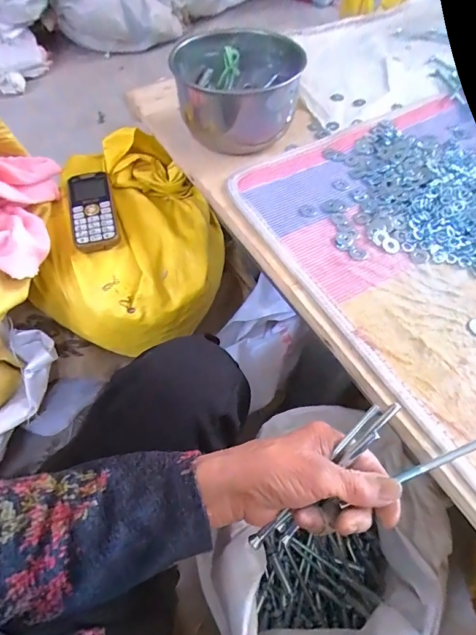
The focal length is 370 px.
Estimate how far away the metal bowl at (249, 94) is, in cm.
53.0
